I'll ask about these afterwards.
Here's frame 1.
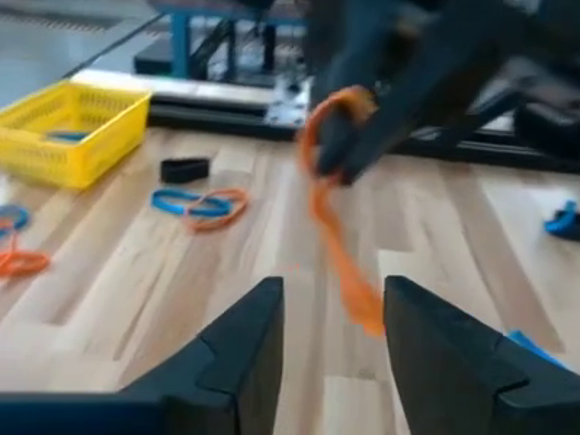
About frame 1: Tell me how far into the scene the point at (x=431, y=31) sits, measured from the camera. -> 15.2 cm.
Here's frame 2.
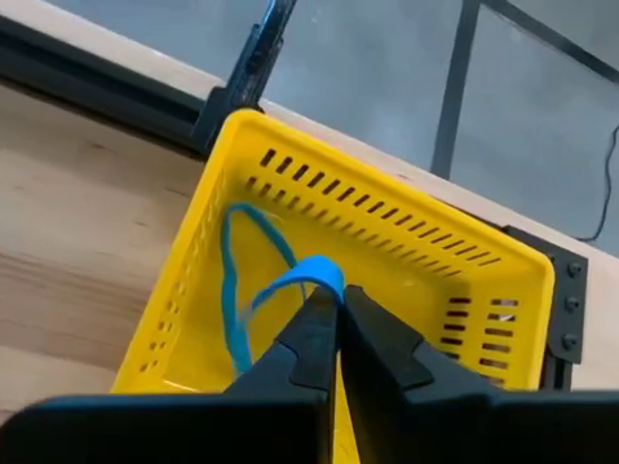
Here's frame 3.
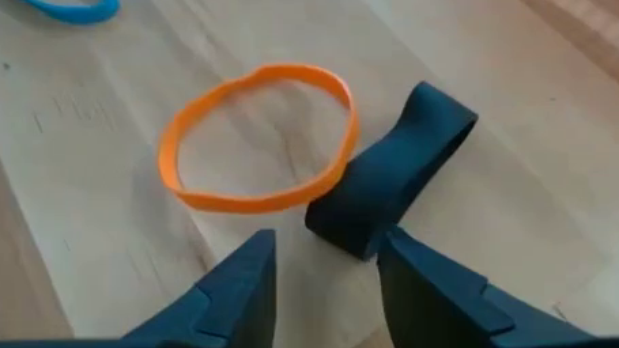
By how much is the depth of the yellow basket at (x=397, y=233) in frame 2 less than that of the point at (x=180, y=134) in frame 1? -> 39.7 cm.
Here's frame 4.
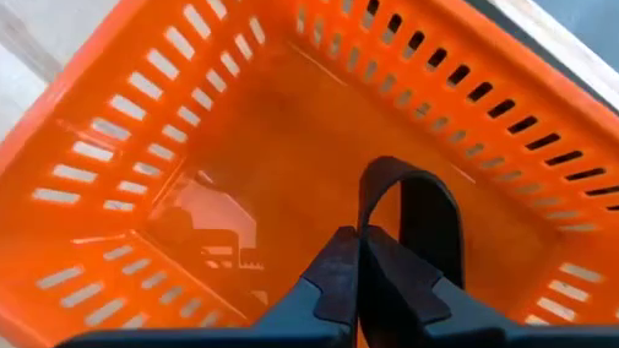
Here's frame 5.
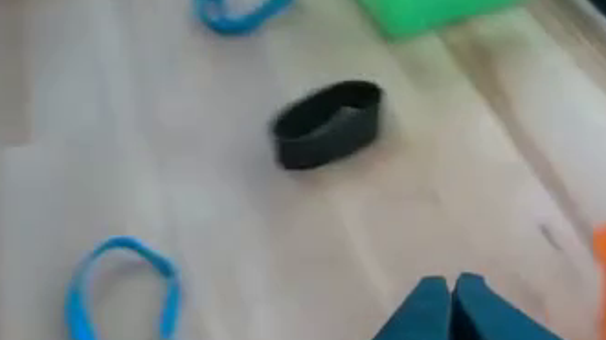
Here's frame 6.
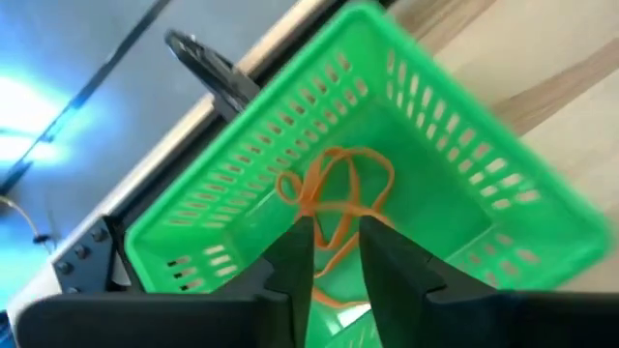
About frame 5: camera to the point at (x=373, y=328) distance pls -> 21.8 cm.
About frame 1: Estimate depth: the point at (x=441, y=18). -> 15.2 cm.
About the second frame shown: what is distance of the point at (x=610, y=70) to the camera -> 180.5 cm.
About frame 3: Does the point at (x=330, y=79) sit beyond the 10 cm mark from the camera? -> Yep.
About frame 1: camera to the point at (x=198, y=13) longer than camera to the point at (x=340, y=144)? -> Yep.
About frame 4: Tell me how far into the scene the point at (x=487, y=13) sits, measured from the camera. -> 14.0 cm.
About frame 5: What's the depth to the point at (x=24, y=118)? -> 31.6 cm.
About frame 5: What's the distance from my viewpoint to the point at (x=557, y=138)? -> 26.4 cm.
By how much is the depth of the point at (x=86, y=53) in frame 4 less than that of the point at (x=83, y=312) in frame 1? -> 24.8 cm.
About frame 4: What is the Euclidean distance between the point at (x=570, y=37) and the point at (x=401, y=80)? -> 7.4 cm.
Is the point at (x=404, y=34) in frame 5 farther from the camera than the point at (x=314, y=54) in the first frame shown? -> Yep.
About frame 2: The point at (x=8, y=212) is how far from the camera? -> 16.3 cm.
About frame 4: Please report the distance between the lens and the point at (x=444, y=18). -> 8.8 cm.
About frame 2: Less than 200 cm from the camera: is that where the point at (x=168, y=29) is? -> Yep.
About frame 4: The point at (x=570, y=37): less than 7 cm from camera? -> Nope.
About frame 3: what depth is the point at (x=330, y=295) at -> 12.1 cm.
